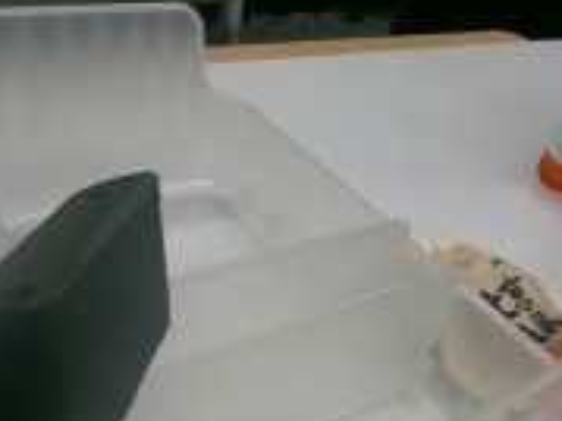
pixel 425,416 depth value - 24.5 cm.
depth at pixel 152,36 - 30.3 cm.
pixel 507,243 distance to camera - 35.5 cm.
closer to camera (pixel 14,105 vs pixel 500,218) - Pixel 14,105.
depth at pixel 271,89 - 47.6 cm.
